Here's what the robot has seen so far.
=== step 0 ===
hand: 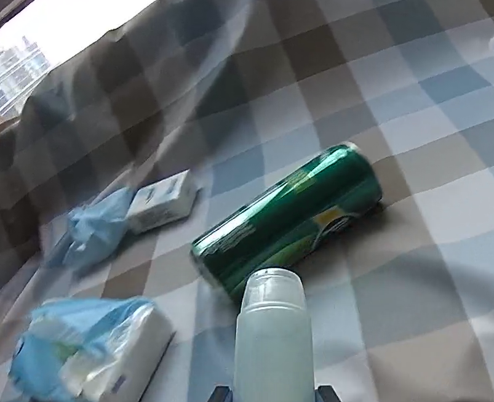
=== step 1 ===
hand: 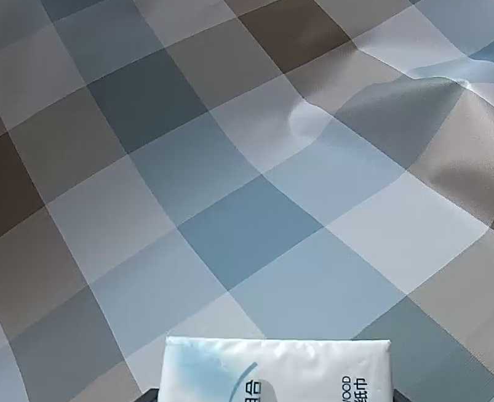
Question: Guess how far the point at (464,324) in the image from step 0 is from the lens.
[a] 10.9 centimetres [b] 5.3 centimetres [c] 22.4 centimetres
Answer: [c] 22.4 centimetres

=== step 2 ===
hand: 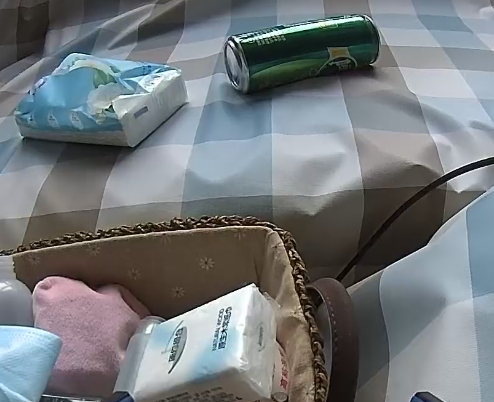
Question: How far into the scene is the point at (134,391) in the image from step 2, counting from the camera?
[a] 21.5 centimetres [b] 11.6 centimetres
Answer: [a] 21.5 centimetres

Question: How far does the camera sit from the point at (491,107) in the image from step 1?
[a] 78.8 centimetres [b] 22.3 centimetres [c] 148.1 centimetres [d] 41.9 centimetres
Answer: [b] 22.3 centimetres

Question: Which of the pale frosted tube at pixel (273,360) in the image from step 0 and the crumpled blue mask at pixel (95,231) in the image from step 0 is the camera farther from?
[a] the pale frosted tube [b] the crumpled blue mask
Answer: [b] the crumpled blue mask

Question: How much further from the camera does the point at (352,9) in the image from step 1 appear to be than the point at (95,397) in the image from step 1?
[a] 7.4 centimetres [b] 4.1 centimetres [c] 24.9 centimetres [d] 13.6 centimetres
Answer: [d] 13.6 centimetres

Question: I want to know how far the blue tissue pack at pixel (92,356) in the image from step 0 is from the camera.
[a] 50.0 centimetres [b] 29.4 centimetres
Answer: [b] 29.4 centimetres

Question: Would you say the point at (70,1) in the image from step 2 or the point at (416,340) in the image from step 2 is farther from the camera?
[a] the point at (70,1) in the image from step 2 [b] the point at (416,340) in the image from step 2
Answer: [a] the point at (70,1) in the image from step 2

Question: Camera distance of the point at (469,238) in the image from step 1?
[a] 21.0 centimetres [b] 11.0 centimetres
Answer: [a] 21.0 centimetres

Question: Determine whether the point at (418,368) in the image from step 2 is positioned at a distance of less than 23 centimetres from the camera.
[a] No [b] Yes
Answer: [b] Yes

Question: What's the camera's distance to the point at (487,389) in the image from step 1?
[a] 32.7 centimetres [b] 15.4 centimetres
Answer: [b] 15.4 centimetres

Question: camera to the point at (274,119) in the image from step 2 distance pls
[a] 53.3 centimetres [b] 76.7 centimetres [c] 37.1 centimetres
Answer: [c] 37.1 centimetres

